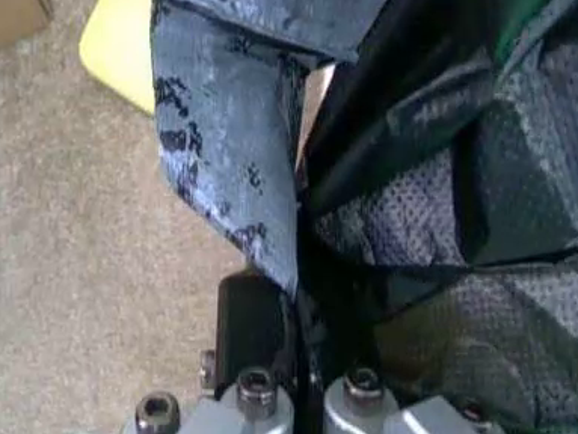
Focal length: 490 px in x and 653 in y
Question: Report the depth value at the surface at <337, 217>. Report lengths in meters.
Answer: 0.144 meters

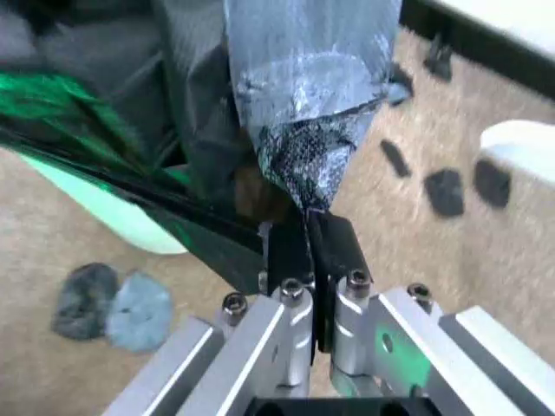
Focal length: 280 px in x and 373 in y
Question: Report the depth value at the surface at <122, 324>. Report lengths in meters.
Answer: 0.297 meters

